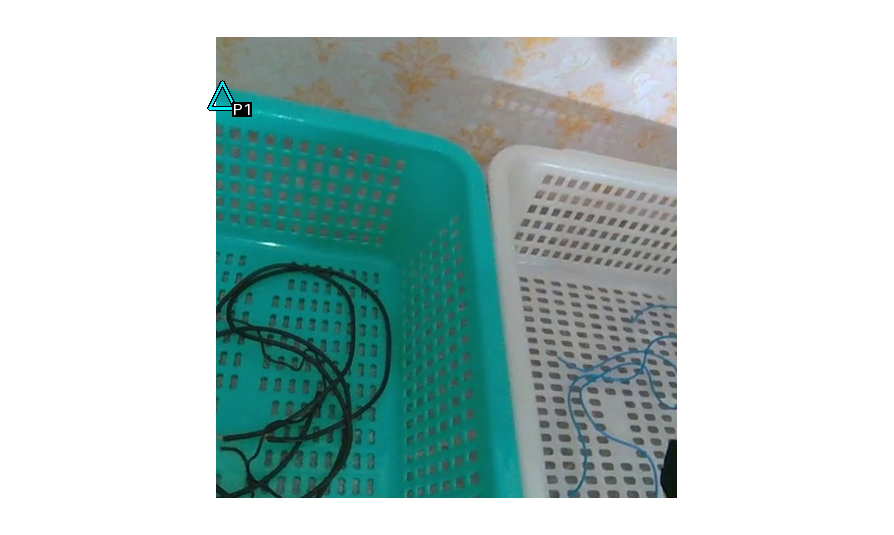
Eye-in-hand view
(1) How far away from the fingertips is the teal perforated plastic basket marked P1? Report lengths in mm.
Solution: 267
